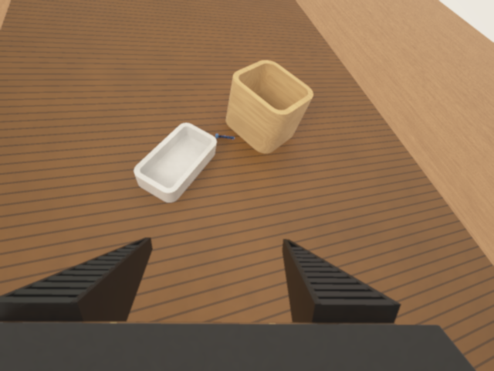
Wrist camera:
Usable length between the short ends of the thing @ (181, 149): 8.8 cm
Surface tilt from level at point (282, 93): 90 degrees
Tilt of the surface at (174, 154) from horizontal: 0 degrees
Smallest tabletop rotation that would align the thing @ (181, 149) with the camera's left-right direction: 62 degrees
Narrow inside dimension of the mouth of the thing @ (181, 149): 4.2 cm
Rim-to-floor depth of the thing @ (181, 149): 1.7 cm
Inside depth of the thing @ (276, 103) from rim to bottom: 6.6 cm
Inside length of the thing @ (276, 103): 7.6 cm
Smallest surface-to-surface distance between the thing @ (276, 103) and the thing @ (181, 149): 4.6 cm
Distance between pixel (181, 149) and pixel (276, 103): 16.1 cm
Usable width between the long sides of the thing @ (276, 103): 6.8 cm
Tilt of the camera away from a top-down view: 34 degrees
